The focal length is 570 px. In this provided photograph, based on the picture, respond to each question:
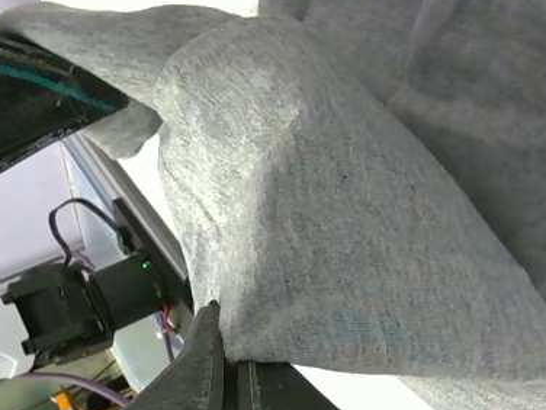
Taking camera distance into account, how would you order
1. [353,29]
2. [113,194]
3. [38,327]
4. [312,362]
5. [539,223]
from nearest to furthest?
[312,362]
[539,223]
[353,29]
[38,327]
[113,194]

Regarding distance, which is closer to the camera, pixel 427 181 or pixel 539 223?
pixel 427 181

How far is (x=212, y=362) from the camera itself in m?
0.102

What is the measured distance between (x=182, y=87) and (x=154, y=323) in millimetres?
563

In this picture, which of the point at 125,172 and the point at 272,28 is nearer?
the point at 272,28

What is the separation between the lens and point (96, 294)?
520mm

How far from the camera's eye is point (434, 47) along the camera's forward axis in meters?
0.188

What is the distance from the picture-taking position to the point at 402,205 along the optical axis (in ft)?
0.411

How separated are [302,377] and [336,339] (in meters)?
0.014

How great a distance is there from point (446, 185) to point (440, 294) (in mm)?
27

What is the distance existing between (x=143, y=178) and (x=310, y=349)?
43.0cm

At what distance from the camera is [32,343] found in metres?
0.465

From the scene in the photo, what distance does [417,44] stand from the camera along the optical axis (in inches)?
7.61

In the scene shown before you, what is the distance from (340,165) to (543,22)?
7.4cm

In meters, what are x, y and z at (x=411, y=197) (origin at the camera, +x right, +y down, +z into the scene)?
(0.030, -0.002, 0.127)

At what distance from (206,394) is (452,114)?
13.1 cm

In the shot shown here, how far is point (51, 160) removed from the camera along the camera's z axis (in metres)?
0.794

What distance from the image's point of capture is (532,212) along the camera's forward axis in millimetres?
168

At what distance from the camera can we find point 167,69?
150 millimetres

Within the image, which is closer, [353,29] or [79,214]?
[353,29]

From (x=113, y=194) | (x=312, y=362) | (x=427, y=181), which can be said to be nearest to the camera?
(x=312, y=362)

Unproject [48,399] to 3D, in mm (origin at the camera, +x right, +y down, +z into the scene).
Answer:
(-2032, 1755, 4924)

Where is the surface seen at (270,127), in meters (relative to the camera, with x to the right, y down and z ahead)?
(-0.001, -0.017, 0.129)
